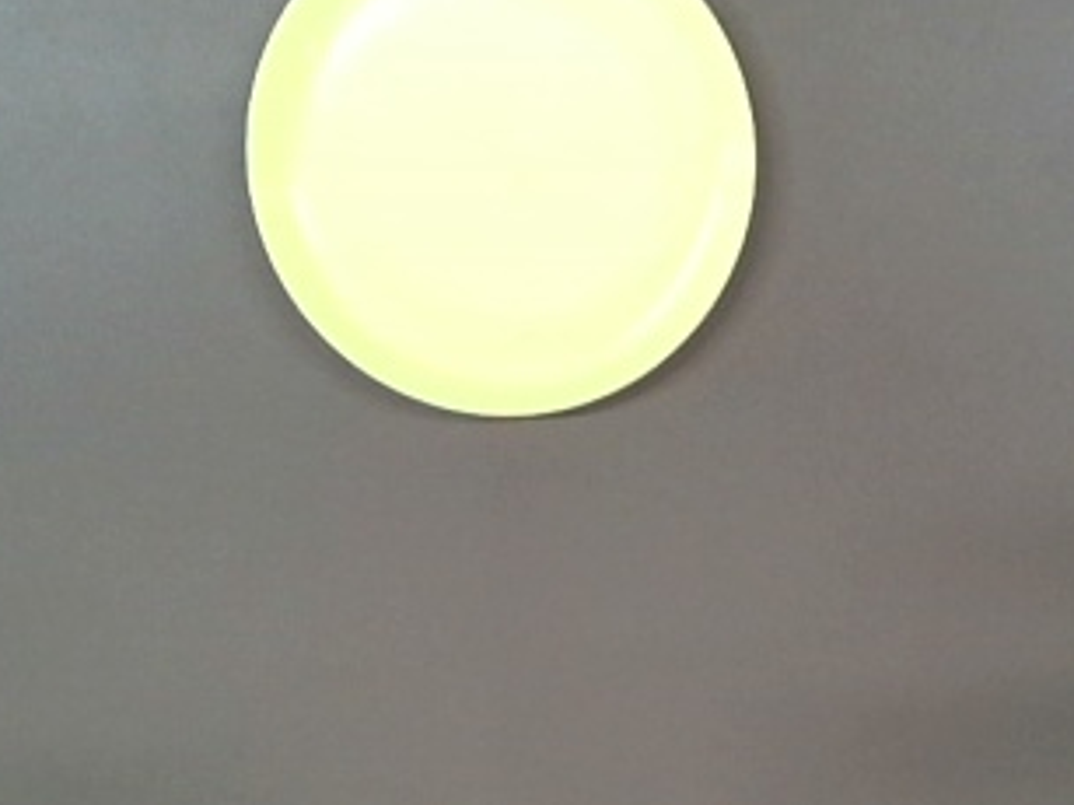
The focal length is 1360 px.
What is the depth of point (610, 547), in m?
0.54
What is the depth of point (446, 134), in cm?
50.1
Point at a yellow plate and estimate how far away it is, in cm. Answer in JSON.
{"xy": [502, 117], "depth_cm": 50.0}
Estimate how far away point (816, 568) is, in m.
0.54
